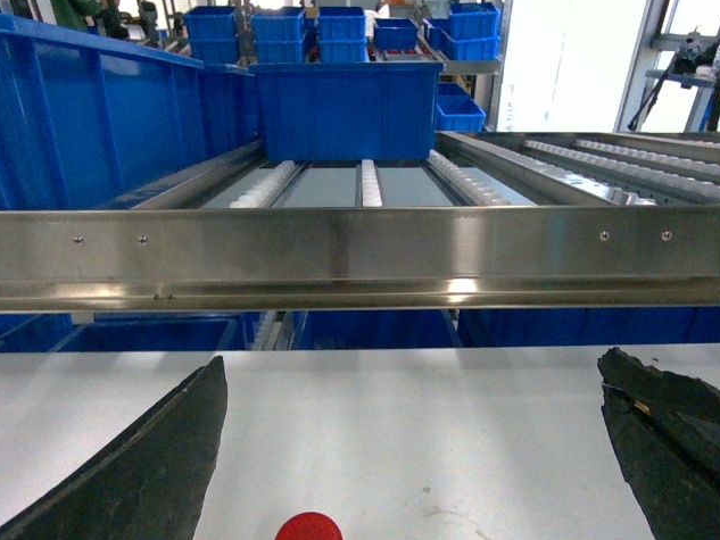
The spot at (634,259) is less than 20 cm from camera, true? no
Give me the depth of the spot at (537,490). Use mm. about 350 mm
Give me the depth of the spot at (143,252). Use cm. about 40.6 cm
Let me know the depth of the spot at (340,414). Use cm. about 42.3 cm
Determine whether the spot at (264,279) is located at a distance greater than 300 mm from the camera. yes
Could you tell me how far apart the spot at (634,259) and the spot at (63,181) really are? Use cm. about 52.6 cm
